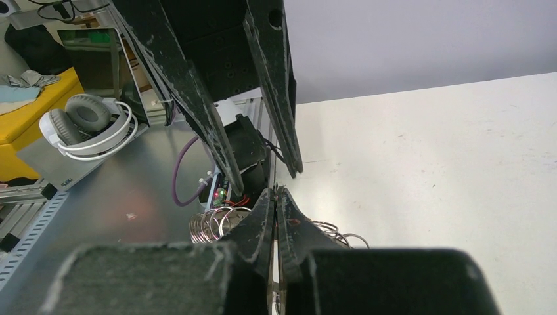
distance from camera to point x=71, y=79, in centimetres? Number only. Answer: 225.0
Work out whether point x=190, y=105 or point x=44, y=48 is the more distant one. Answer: point x=44, y=48
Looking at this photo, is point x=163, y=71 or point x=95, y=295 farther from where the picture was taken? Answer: point x=163, y=71
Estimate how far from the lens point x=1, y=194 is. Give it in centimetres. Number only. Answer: 62.8
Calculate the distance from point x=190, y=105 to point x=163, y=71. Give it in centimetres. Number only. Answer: 1.9
